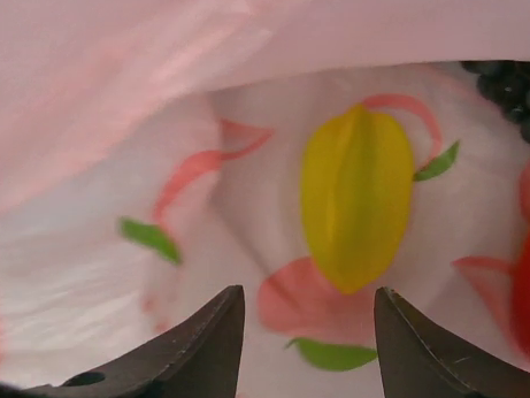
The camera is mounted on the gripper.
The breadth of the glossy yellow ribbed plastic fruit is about 5.7 cm.
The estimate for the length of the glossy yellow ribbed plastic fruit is 9.9 cm.
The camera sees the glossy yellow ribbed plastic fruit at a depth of 22.4 cm.
